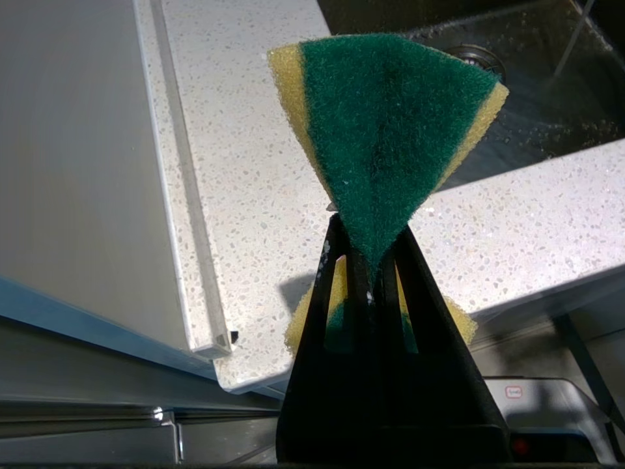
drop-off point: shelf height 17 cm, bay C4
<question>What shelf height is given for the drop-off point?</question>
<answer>17 cm</answer>
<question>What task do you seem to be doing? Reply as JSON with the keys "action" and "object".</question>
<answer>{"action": "holding", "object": "sponge"}</answer>
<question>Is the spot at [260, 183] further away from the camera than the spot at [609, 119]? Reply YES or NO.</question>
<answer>NO</answer>
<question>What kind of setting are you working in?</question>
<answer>a kitchen, beside a sink</answer>
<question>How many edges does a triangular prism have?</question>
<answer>nine</answer>
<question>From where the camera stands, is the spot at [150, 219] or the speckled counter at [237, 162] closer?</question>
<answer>the spot at [150, 219]</answer>
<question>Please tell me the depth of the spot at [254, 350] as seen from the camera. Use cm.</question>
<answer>28.9 cm</answer>
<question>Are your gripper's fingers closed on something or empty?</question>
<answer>closed on something</answer>
